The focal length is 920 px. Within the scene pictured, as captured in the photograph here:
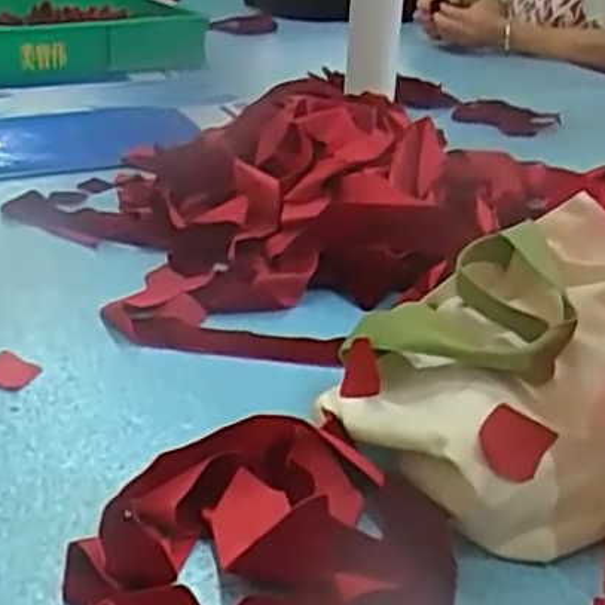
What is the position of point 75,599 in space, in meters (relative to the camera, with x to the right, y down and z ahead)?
(-0.103, 0.135, 0.416)

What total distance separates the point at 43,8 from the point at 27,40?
161mm

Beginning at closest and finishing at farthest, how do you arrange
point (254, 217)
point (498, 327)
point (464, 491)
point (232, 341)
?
point (464, 491) → point (498, 327) → point (232, 341) → point (254, 217)

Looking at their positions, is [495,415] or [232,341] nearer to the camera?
[495,415]

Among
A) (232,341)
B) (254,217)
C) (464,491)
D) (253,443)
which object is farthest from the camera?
(254,217)

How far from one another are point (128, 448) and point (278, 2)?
161.9 centimetres

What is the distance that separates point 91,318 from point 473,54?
1.153 metres

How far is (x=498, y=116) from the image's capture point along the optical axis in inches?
48.03

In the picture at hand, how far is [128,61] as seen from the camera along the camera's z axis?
1.392m

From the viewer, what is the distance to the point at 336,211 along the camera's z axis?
28.98 inches

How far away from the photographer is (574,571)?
0.455 metres

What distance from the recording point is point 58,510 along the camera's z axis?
1.566ft

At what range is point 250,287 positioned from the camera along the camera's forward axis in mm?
719

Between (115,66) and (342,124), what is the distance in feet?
2.136

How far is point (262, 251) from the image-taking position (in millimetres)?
757

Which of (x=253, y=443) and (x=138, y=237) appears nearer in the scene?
(x=253, y=443)

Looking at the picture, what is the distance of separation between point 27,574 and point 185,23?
1.161m

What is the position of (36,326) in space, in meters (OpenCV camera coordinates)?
(-0.191, 0.017, 0.659)

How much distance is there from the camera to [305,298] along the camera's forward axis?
0.716m

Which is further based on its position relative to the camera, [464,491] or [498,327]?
[498,327]

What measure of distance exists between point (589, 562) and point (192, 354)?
0.966 ft

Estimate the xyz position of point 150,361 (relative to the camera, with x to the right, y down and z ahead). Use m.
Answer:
(-0.104, 0.041, 0.629)

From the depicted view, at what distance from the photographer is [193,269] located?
76.3cm
